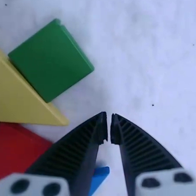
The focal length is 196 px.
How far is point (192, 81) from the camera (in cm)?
13.0
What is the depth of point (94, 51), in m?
0.12
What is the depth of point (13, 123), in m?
0.13
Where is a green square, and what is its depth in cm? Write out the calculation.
Position in the image: (51, 65)
Endpoints: (31, 36), (69, 86)
Apparent span = √((69 - 31)² + (86 - 36)²) = 63 px
Real span ≈ 3.5 cm
Distance from the camera = focal length · real span / apparent span = 196 · 3.5 / 63 = 10.9 cm
